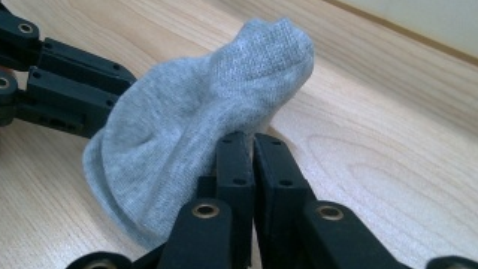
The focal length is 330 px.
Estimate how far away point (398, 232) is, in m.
0.12
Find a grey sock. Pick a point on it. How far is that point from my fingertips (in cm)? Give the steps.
Where the fingertips would meet: pixel (247, 168), depth ≈ 11.2 cm
Grey sock: pixel (197, 130), depth ≈ 9.2 cm
Forward = object depth - fingertip depth = 9.2 - 11.2 = -2.0 cm
Right of the fingertips ≈ -1.6 cm
Down from the fingertips ≈ -1.2 cm
Straight-line distance = sqrt(forward^2 + right^2 + down^2) = sqrt((-2.0)^2 + (-1.6)^2 + (-1.2)^2) = 2.8 cm
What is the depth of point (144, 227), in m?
0.10
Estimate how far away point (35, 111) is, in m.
0.12
